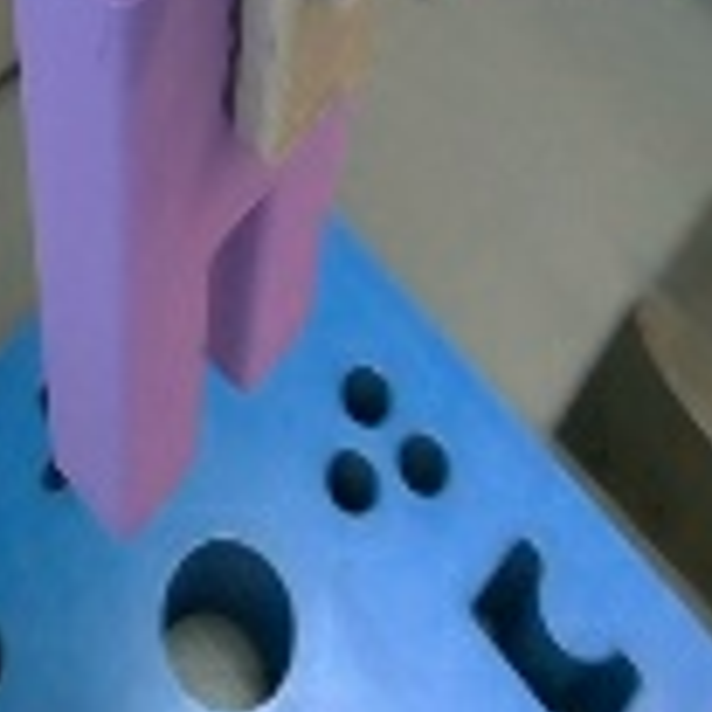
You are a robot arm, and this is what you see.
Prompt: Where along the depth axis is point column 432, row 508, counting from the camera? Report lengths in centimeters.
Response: Maybe 38.2 cm.

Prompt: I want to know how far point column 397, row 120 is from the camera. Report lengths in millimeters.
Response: 510 mm or so.

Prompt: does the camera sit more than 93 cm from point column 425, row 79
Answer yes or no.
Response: No

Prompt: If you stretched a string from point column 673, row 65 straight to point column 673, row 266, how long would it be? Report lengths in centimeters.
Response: roughly 10.5 cm

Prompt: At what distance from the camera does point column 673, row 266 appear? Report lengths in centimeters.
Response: Around 49.7 cm.

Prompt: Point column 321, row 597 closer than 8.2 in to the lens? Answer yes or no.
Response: No

